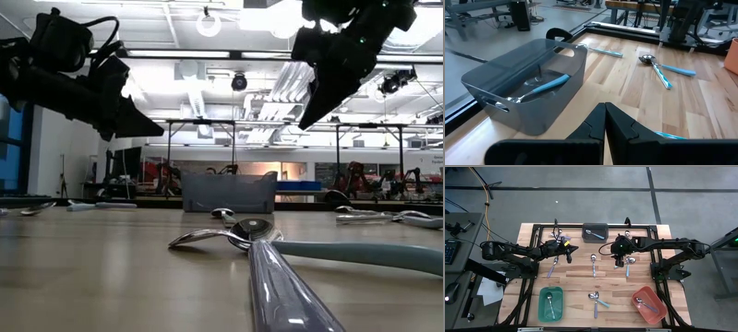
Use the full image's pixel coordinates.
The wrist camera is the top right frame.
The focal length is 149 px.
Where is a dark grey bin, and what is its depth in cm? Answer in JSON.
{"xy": [527, 87], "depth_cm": 32.9}
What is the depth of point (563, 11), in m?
4.56
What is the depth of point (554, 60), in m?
0.38
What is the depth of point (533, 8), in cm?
417.8
